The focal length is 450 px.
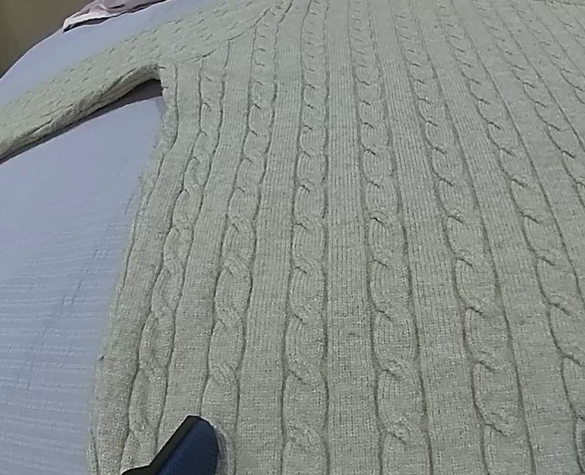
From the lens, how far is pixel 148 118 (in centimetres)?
23.5

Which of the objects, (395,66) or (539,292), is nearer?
(539,292)

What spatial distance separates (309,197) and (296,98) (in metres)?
0.07

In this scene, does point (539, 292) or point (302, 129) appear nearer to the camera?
point (539, 292)

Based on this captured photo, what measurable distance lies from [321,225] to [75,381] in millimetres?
100

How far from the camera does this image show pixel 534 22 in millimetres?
230

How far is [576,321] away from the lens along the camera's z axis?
0.10 m

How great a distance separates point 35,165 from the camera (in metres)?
0.24

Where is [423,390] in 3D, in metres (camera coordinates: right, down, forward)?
(0.032, 0.038, 0.105)

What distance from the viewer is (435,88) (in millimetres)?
190

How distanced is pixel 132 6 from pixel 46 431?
0.45 meters

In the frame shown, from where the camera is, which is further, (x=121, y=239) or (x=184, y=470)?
(x=121, y=239)

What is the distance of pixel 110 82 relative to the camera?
0.26 meters

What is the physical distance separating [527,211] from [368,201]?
5.3 cm

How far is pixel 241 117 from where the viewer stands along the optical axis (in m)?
0.20

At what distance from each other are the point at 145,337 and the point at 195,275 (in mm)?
26

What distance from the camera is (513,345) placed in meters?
0.11

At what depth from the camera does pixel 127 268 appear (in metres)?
0.15

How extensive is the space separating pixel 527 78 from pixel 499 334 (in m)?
0.14

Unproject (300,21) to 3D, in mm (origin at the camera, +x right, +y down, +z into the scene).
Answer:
(-2, -137, 266)

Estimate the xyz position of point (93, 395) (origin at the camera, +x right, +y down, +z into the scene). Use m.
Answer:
(-0.068, 0.048, 0.133)

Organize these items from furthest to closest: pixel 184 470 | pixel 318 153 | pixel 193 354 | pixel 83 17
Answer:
pixel 83 17, pixel 318 153, pixel 193 354, pixel 184 470

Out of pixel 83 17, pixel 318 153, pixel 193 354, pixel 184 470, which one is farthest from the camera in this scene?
pixel 83 17
